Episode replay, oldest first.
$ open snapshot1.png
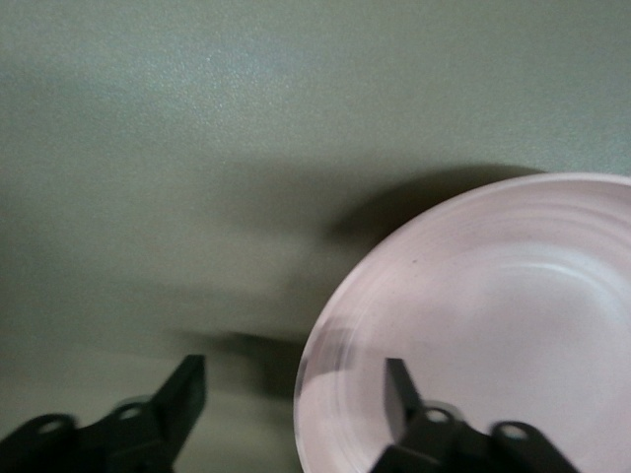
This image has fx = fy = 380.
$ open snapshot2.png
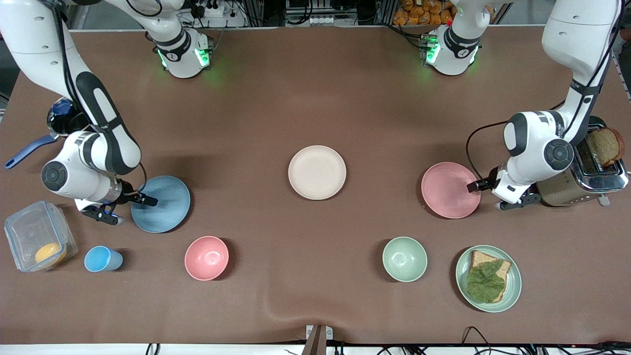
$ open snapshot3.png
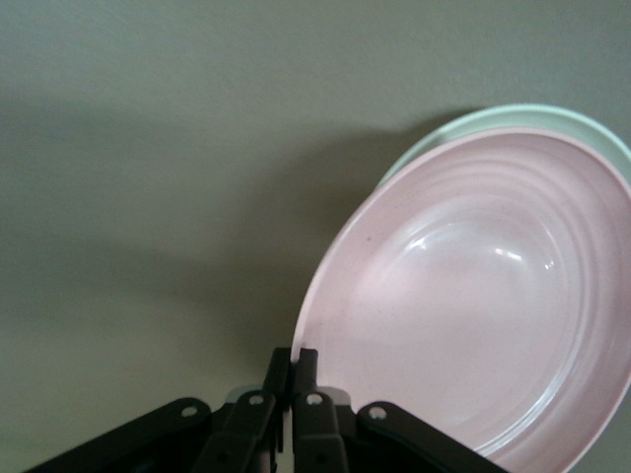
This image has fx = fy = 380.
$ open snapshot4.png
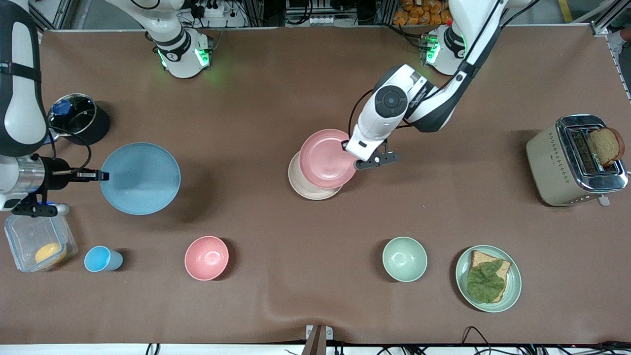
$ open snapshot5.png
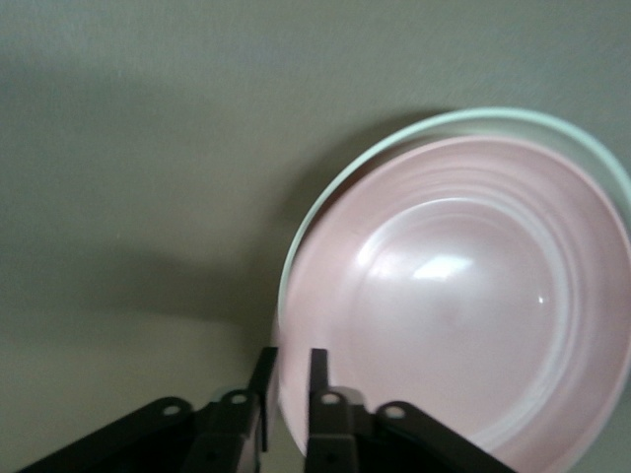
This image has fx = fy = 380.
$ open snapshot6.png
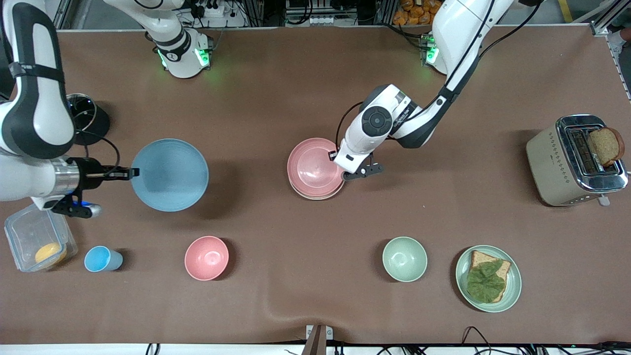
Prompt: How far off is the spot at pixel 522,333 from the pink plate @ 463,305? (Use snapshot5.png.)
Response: 0.038 m

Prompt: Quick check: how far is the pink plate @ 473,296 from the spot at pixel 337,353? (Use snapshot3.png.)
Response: 0.084 m

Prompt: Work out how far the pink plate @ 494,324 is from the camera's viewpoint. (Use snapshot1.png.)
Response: 0.173 m

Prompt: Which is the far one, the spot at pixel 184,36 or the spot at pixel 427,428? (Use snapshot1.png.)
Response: the spot at pixel 184,36

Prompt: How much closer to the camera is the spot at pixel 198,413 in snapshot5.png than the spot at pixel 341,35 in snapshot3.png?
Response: 0.096 m

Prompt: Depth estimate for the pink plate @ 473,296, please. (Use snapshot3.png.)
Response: 0.210 m

